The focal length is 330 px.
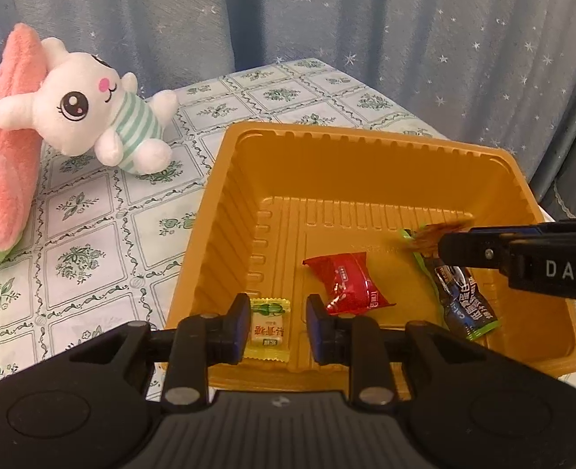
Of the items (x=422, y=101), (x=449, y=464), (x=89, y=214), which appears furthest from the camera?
(x=422, y=101)

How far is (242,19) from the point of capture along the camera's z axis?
0.496m

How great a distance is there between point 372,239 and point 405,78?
0.567m

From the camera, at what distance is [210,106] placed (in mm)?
423

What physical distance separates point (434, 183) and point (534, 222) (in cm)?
10.1

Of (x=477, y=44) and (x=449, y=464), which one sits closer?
(x=449, y=464)

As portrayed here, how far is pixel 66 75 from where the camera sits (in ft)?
0.757

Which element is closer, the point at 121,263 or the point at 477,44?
the point at 121,263

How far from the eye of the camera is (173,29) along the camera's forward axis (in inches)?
16.46

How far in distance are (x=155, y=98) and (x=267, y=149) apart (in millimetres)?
163

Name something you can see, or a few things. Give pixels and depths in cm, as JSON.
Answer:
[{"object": "flower-patterned cloth", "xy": [80, 251], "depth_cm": 26.3}, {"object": "white plush rabbit", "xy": [98, 117], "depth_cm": 25.8}, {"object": "gold plastic tray", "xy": [333, 153], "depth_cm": 27.4}, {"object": "red packet", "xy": [346, 291], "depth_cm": 21.1}, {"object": "starred blue curtain", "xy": [333, 6], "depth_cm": 50.3}, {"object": "small yellow candy", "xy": [269, 331], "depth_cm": 21.4}]

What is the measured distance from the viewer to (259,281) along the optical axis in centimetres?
25.0

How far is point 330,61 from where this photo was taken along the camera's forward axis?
59.8 cm

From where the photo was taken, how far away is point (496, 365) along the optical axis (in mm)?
64

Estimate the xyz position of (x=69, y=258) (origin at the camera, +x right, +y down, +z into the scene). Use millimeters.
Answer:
(-200, 24, 256)

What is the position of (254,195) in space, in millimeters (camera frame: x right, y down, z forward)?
(-29, -34, 287)

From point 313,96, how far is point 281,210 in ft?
0.748

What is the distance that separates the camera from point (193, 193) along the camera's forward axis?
311mm
